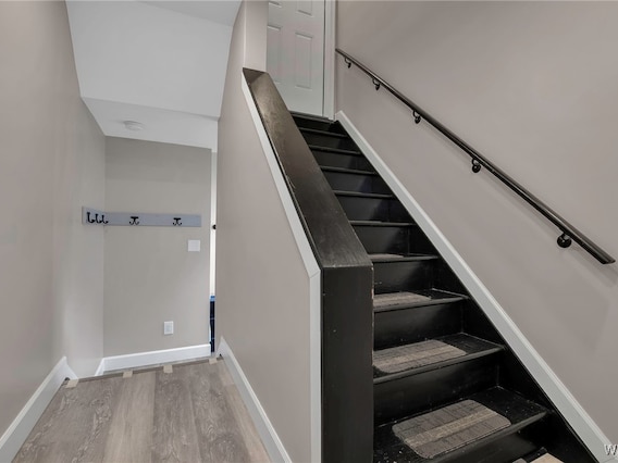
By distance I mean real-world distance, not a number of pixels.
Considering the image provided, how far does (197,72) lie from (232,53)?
343mm

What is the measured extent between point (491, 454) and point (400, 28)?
8.12 ft

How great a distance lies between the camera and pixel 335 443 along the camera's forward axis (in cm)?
88

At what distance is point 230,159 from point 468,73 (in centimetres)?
154

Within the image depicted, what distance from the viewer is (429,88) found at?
6.58 ft

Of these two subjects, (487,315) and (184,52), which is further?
(184,52)

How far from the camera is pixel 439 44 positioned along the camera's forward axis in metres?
1.93

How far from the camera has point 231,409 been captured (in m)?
1.63

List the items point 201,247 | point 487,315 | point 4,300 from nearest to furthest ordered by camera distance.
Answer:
point 4,300
point 487,315
point 201,247

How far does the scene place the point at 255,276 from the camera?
1.56 m

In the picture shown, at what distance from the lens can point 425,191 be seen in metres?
2.02

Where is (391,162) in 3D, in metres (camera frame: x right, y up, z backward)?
(0.60, 0.50, -2.32)

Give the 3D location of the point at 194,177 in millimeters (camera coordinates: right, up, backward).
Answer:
(-1264, 597, -3647)

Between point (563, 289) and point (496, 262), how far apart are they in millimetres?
306

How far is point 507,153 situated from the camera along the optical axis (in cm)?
155

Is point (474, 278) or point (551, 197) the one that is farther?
point (474, 278)

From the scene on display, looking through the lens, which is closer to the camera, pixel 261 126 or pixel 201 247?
pixel 261 126

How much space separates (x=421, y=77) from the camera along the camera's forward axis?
206 centimetres

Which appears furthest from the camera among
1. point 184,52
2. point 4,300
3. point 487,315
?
point 184,52

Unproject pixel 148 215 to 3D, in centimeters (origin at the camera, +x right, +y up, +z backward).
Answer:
(-167, 16, -346)

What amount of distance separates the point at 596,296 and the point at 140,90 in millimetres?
2953

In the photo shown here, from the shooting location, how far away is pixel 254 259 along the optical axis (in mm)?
1576

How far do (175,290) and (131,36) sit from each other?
242 centimetres
